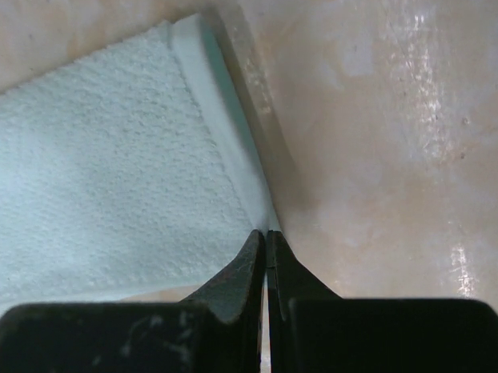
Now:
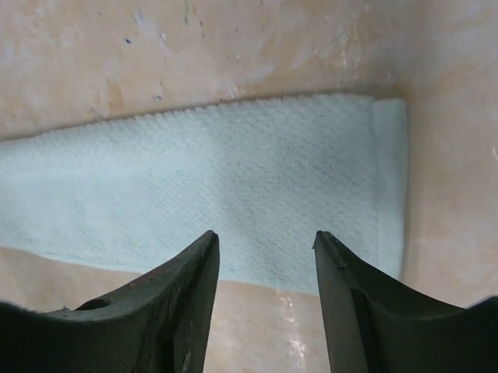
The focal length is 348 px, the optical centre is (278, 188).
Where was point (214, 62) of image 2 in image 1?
[19, 78]
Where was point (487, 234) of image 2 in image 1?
[354, 191]
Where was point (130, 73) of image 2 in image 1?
out of view
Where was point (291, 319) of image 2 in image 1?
hidden
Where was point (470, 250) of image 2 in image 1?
[345, 213]
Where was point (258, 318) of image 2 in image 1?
hidden
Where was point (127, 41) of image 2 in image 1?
out of view
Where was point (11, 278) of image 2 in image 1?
out of view
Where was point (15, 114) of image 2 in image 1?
out of view
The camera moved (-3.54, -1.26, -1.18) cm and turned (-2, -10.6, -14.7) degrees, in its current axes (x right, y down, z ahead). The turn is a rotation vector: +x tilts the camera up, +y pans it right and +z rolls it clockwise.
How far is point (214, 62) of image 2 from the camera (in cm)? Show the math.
Same point in image 1: (19, 78)
Lens distortion: small
Corrected for the turn = (19, 78) rotated by (2, 10.6, 14.7) degrees = (138, 27)
Shift in x = 138 - 214 = -76 px
Pixels from centre = 138 - 278 = -140 px
Depth = (focal length * move right - pixels from centre * move ahead) / shift = (348 * (-3.54) - (-140) * (-1.18)) / (-76) = (-1231.92 - 165.2) / (-76) = -1397.12 / (-76) = 18.4 cm
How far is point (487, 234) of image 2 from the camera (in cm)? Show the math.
Same point in image 1: (354, 191)
Lens distortion: small
Corrected for the turn = (354, 191) rotated by (2, 10.6, 14.7) degrees = (422, 208)
Shift in x = 422 - 487 = -65 px
Pixels from centre = 422 - 278 = 144 px
Depth = (focal length * move right - pixels from centre * move ahead) / shift = (348 * (-3.54) - 144 * (-1.18)) / (-65) = (-1231.92 - (-169.92)) / (-65) = -1062 / (-65) = 16.3 cm
